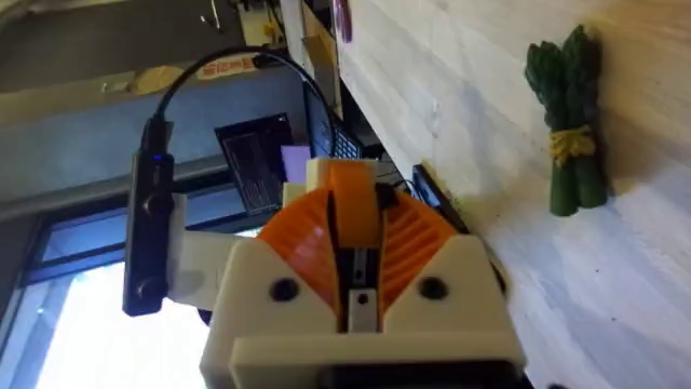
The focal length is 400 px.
**Tell me which of the spot at pixel <120, 164> and the spot at pixel <97, 23> is more distant from the lens.**
The spot at pixel <97, 23> is more distant.

**How far does the camera sit from the spot at pixel <111, 155>? Give it in m. A rough figure will do.**
I'd estimate 3.8 m.

**Estimate the depth separation of the spot at pixel <387, 79> relative to the spot at pixel <651, 190>. Give it in m. A rough figure will do.**
The spot at pixel <387, 79> is farther by 0.4 m.

